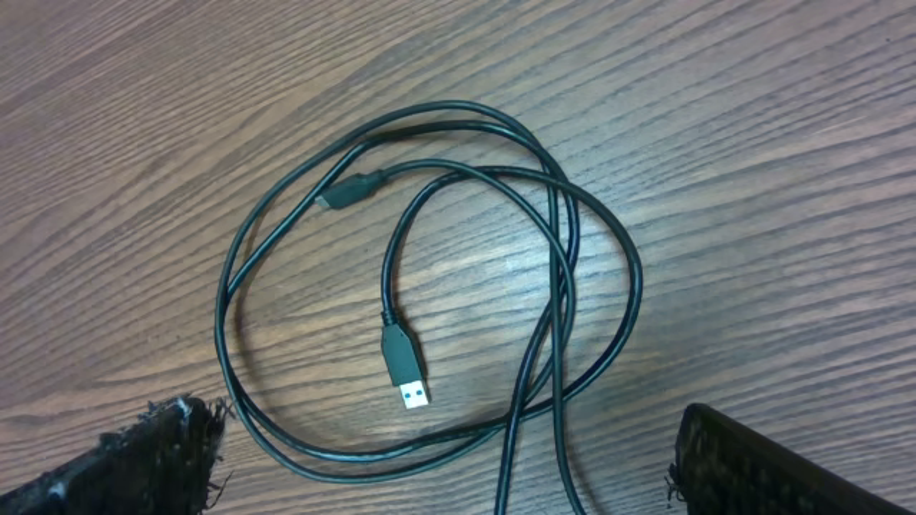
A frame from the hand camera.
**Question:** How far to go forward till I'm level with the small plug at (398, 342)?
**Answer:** 0.109 m

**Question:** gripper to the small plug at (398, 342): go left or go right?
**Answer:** left

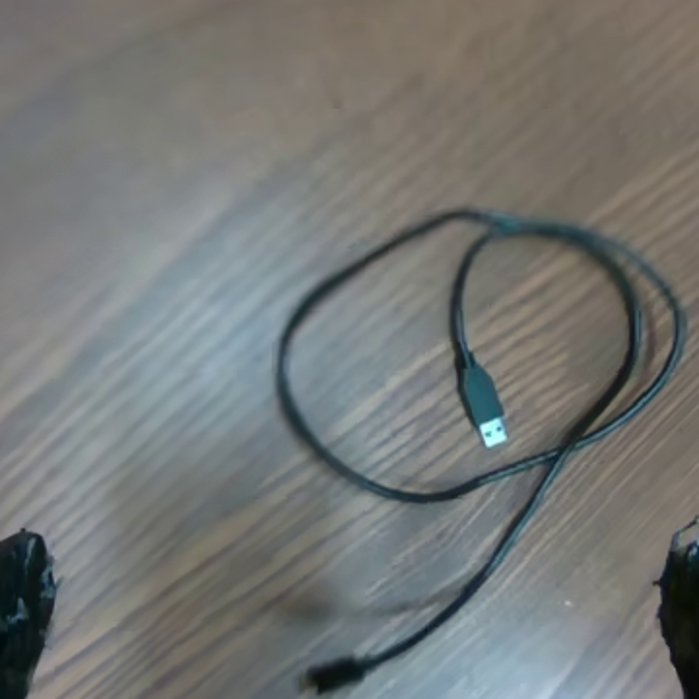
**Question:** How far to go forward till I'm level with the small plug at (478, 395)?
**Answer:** 0.201 m

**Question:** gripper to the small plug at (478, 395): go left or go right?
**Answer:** right

